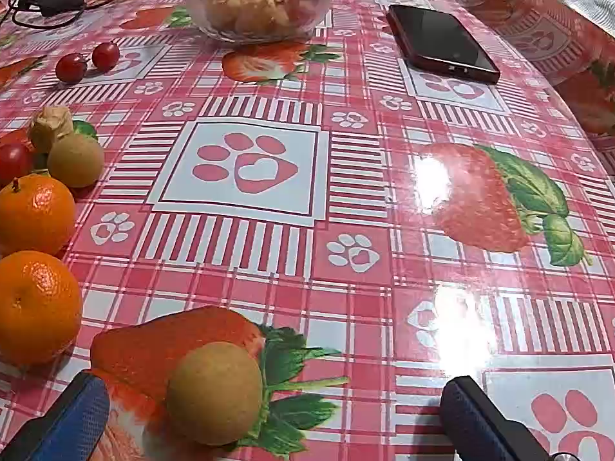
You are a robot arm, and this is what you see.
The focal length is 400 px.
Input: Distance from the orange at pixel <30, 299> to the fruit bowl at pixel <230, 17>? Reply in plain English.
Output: The distance from the fruit bowl at pixel <230, 17> to the orange at pixel <30, 299> is 24.4 cm.
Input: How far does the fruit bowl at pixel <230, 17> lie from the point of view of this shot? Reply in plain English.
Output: The distance from the camera to the fruit bowl at pixel <230, 17> is 24.8 cm.
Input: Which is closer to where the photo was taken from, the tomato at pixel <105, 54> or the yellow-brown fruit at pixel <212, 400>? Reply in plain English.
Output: The nearer to the camera, of the tomato at pixel <105, 54> and the yellow-brown fruit at pixel <212, 400>, is the yellow-brown fruit.
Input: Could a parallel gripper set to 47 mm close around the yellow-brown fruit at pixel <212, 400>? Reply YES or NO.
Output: YES.
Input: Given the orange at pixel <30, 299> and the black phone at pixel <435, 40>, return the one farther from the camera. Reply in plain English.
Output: Of the orange at pixel <30, 299> and the black phone at pixel <435, 40>, the one with the larger depth is the black phone.
